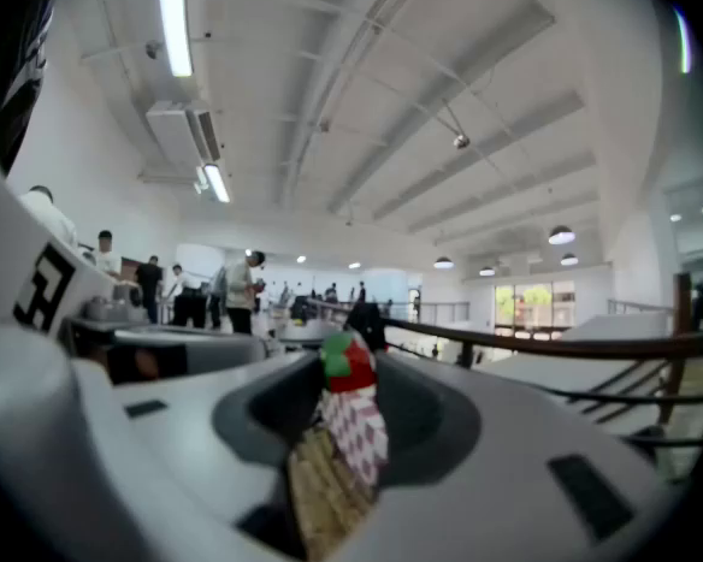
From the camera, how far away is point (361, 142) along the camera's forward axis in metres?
2.527

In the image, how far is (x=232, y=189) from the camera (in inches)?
139.95

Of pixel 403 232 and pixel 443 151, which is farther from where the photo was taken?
pixel 403 232

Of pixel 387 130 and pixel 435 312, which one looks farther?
pixel 435 312

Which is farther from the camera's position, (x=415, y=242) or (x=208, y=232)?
(x=415, y=242)

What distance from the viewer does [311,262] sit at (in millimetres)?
5240

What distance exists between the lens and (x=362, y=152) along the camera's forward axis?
276.0 cm

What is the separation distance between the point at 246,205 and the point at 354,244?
3253 millimetres

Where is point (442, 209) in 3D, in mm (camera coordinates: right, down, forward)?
(2530, -1928, 4490)

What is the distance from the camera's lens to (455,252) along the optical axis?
20.126ft

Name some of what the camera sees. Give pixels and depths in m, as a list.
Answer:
- strawberry (349, 370): 0.096 m

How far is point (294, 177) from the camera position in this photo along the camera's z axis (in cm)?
310.2

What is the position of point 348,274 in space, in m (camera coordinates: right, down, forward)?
(-0.090, -0.182, 5.483)

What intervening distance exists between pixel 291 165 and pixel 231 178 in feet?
5.460

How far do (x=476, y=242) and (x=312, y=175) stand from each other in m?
5.520

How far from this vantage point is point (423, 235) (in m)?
5.680

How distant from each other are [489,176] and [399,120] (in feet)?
7.525

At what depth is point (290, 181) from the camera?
3.202 m
